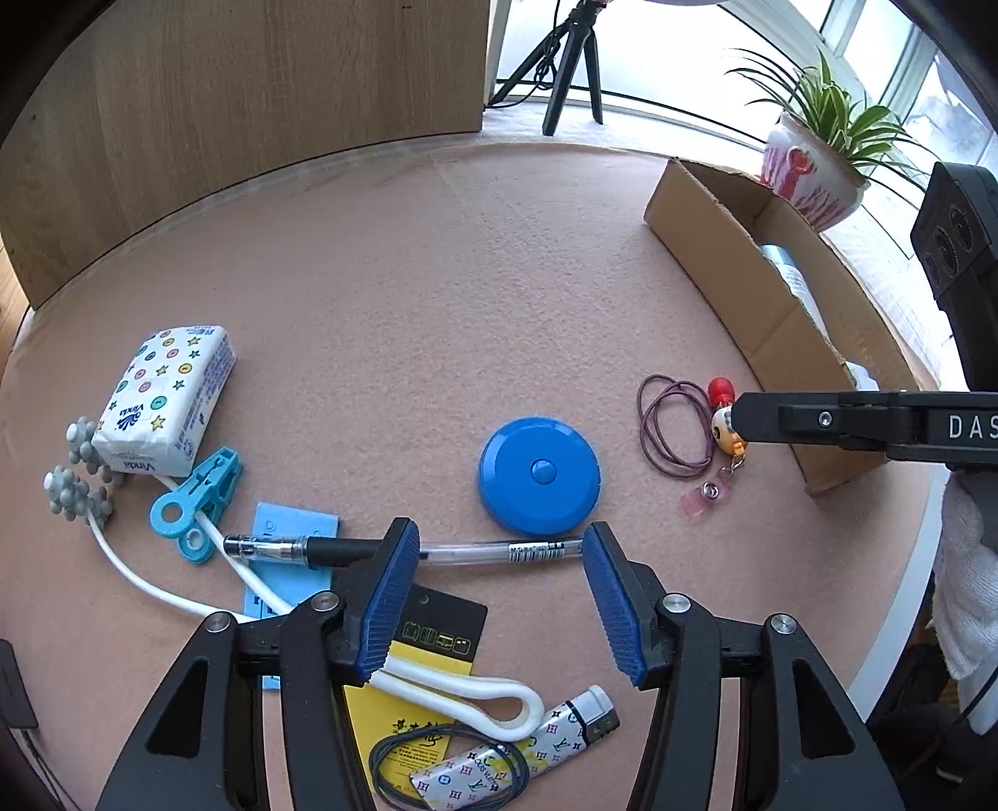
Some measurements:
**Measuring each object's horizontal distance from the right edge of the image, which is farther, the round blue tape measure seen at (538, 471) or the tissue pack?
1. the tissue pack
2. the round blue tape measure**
1. the tissue pack

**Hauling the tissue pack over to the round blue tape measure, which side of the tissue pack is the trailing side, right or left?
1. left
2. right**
1. left

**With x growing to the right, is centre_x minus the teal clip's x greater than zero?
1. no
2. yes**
2. yes

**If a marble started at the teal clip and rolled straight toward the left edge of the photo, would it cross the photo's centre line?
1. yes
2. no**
2. no

